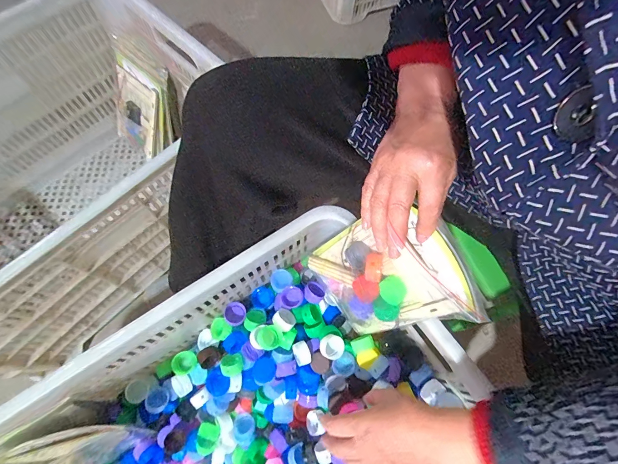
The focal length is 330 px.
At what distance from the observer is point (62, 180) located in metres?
0.762

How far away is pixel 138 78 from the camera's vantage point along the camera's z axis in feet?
2.189

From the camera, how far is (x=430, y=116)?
0.302m

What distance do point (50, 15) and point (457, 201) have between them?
0.747 metres

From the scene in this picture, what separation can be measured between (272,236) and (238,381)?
0.755ft

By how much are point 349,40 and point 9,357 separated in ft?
4.167

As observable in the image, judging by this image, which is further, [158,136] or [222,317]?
[158,136]

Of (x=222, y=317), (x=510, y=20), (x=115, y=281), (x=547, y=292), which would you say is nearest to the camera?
(x=510, y=20)

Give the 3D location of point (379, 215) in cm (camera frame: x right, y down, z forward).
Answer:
(6.7, -1.6, 30.9)

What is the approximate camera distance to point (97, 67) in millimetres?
689

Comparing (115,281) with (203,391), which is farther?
(115,281)

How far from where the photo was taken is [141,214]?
1.691 ft

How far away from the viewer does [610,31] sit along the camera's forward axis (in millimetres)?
134

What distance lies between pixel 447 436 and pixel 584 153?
10.57 inches

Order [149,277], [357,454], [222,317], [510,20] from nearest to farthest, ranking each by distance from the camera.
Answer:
[510,20] → [357,454] → [222,317] → [149,277]

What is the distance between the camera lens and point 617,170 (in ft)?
0.504

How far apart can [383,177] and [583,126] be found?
0.161 m

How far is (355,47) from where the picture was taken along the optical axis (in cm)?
122.1

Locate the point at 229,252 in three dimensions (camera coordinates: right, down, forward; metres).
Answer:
(-0.113, 0.029, 0.467)

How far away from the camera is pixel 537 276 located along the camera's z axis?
12.88 inches

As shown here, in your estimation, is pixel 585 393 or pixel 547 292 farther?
pixel 547 292

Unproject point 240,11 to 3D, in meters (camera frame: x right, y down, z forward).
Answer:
(-0.205, -0.660, 0.975)
